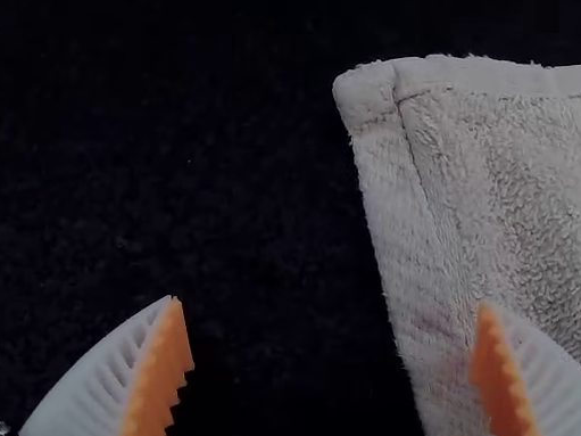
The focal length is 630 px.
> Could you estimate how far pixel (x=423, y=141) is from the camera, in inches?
6.0 inches.
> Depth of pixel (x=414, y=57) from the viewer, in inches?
6.3 inches.
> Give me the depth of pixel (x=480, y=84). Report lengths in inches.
6.2 inches.
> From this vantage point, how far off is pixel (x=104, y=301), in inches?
5.3 inches.
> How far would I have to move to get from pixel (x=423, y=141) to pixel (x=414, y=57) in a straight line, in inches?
1.0 inches.
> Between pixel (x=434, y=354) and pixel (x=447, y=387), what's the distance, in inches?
0.3 inches.
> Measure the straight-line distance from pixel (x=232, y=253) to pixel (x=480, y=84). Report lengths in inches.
3.1 inches.
